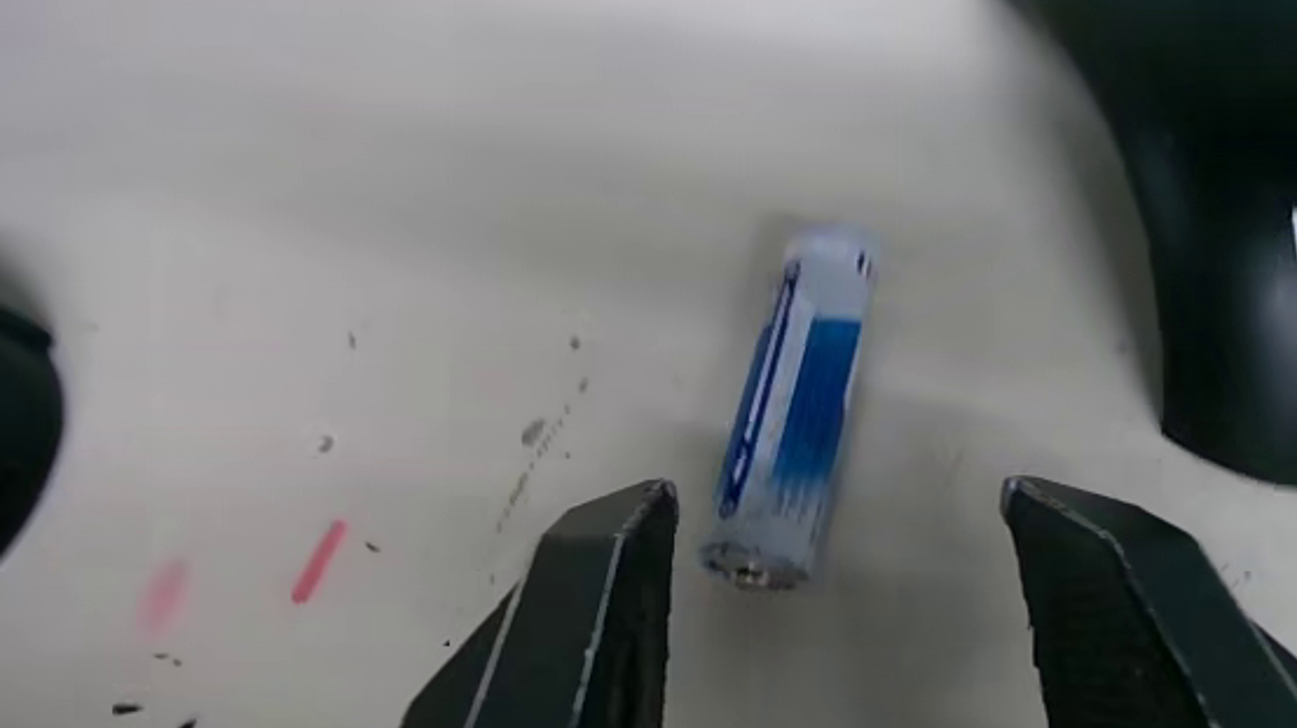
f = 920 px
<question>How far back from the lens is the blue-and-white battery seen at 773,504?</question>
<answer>0.11 m</answer>
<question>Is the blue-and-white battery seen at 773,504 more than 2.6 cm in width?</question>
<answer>no</answer>
